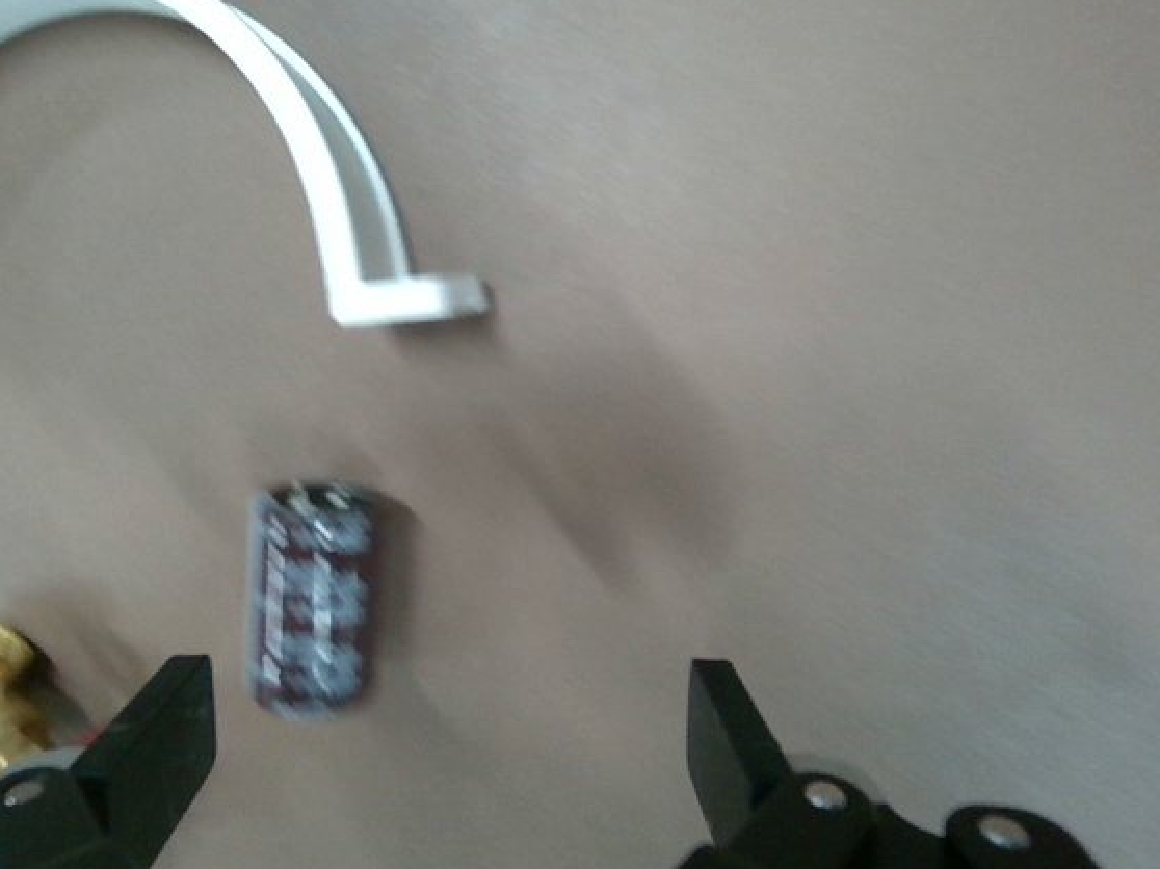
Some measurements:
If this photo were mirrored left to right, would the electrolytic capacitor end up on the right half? Yes.
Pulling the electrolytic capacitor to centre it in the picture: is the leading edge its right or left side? Right.
